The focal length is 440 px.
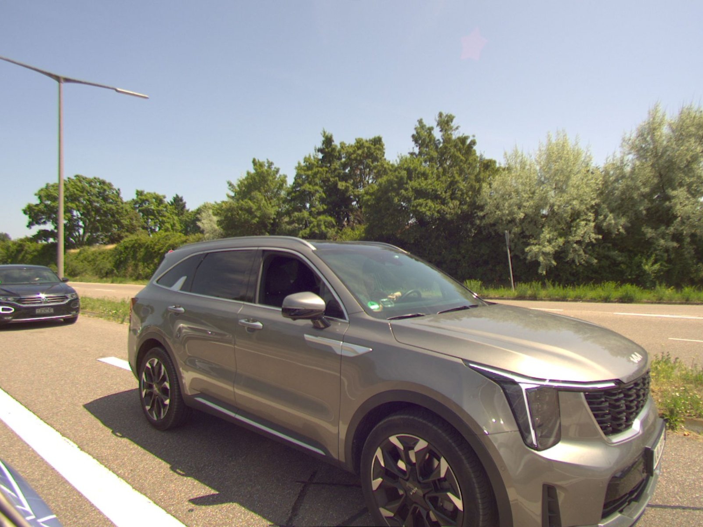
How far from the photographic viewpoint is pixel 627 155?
22.6 metres

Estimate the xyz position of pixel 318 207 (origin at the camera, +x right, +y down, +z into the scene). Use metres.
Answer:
(-2.24, -3.71, 29.81)

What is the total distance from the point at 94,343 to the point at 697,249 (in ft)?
82.4

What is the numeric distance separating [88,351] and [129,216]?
72468 millimetres

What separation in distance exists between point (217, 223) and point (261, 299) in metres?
29.2

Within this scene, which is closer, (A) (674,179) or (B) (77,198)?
(A) (674,179)

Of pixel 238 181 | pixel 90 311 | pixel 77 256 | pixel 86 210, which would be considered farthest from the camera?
pixel 86 210

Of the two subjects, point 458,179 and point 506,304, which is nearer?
point 506,304

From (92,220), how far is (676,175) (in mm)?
64559

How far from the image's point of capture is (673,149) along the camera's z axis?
2059cm

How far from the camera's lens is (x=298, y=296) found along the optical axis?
3771 mm

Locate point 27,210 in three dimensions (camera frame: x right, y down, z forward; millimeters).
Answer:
(-41564, -6594, 56848)

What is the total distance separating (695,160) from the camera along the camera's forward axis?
69.4 ft

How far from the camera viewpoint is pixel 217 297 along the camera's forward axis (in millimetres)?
3489

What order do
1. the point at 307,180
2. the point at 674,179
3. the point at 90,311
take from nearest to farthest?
1. the point at 90,311
2. the point at 674,179
3. the point at 307,180

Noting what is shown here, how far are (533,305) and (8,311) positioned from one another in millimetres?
11950

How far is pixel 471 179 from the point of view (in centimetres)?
2290

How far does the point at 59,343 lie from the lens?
8622mm

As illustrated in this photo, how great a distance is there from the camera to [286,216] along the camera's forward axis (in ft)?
99.9

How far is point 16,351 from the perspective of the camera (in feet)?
25.8

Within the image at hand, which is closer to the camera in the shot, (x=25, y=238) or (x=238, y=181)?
(x=238, y=181)

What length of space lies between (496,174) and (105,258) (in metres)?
42.7

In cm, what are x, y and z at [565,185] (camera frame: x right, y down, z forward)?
(1049, -372, 2127)
